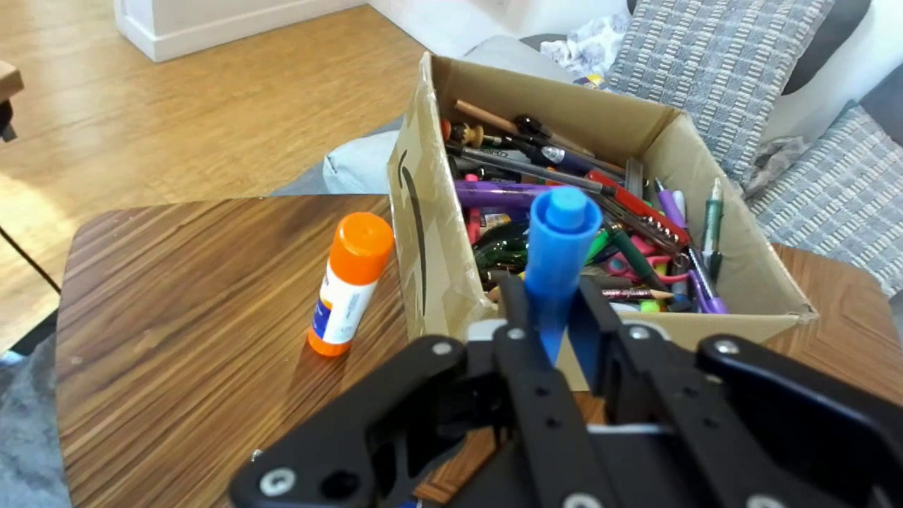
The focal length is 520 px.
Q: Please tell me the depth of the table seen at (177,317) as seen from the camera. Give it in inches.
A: approximately 11.5 in
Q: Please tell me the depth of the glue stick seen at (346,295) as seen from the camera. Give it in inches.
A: approximately 10.2 in
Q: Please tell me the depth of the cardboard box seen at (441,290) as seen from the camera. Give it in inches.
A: approximately 11.0 in
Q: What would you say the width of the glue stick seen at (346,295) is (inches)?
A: approximately 1.0 in
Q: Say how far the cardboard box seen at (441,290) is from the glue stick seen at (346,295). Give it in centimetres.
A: approximately 5.1 cm
